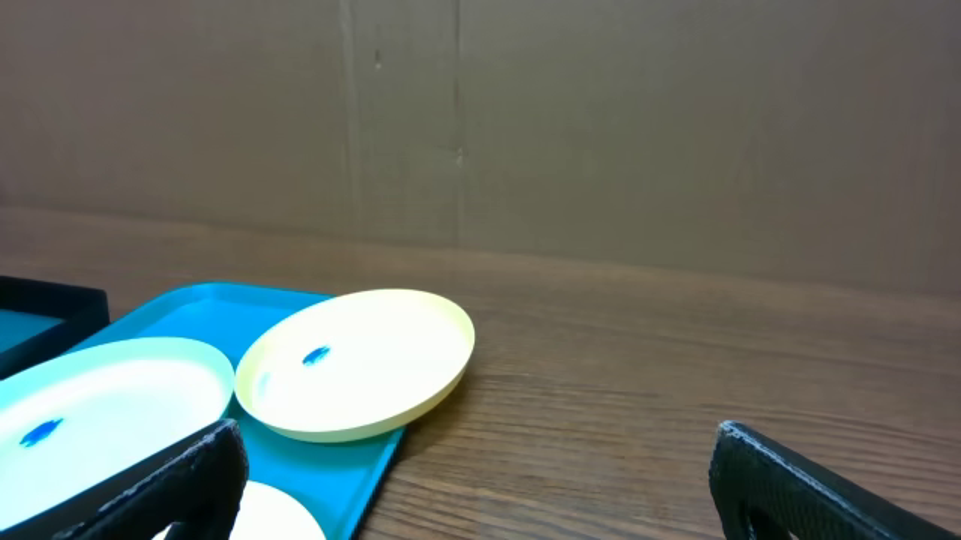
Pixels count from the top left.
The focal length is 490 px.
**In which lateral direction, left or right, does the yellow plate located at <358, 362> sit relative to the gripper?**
Left.

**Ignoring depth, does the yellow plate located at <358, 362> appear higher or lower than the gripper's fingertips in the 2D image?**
Higher.

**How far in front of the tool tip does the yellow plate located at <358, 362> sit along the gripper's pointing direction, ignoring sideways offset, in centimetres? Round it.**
26 cm.

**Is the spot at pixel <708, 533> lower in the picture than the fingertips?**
Yes.

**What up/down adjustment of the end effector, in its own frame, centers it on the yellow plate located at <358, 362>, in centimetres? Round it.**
17 cm down.

